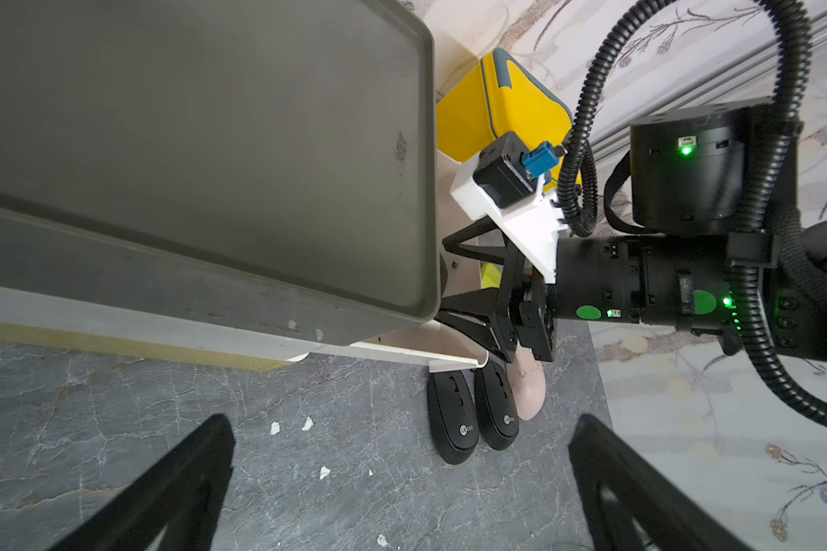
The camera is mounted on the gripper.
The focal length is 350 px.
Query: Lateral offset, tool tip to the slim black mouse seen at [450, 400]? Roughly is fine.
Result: Right by 6 centimeters
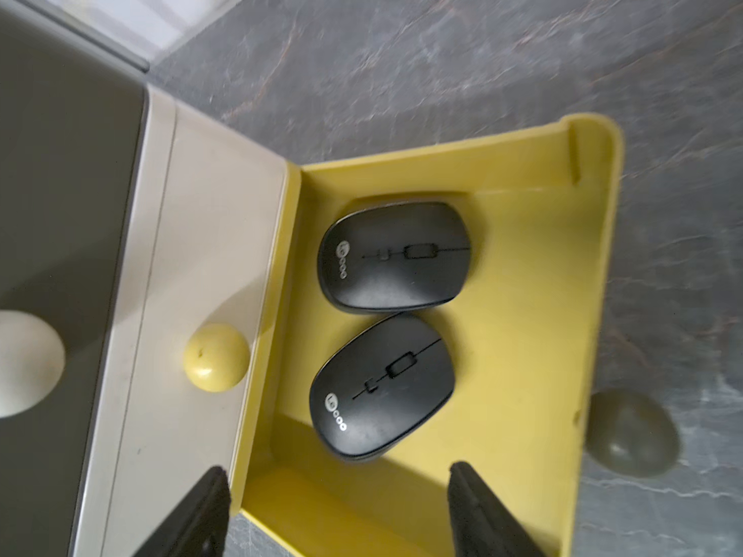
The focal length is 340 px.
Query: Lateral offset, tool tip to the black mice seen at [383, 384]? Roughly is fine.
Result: Right by 3 centimeters
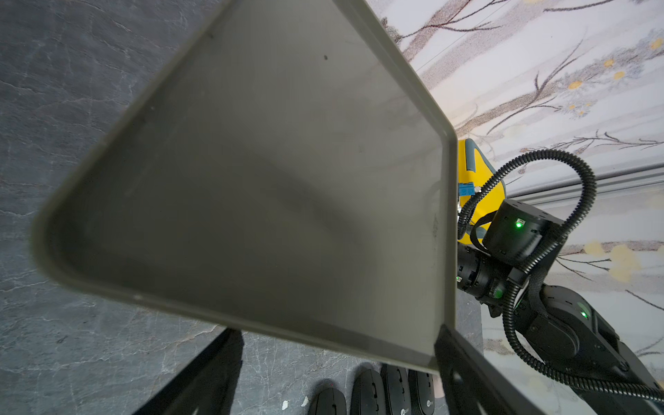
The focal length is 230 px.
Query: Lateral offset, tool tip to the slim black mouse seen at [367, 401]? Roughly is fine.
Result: Right by 4 centimeters
